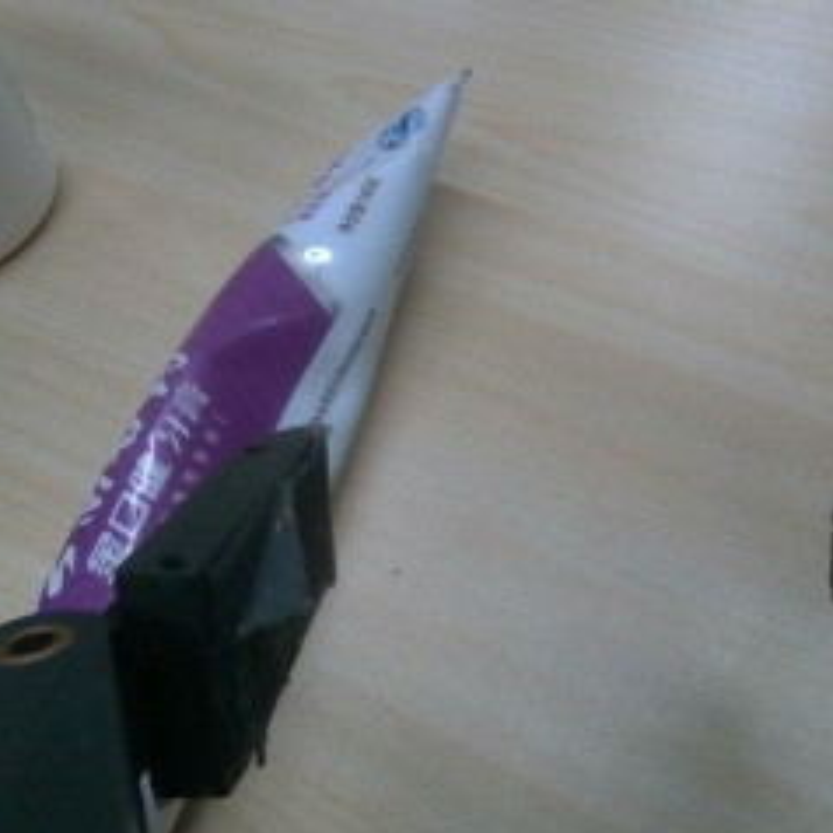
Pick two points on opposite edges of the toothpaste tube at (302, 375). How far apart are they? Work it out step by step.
Real span ≈ 3.4 cm
Opposite edges: (206, 312), (358, 413)
Span in the image = √((358 − 206)² + (413 − 312)²) = 182 px
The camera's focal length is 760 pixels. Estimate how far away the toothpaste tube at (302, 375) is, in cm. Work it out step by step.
Depth = focal length × real span / span in the image = 760 × 3.4 / 182 = 14.2 cm
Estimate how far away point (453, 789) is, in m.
0.125
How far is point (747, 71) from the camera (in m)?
0.236
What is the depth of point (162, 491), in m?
0.124
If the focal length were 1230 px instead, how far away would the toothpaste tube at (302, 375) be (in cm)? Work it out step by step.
Depth = focal length × real span / span in the image = 1230 × 3.4 / 182 = 23.0 cm
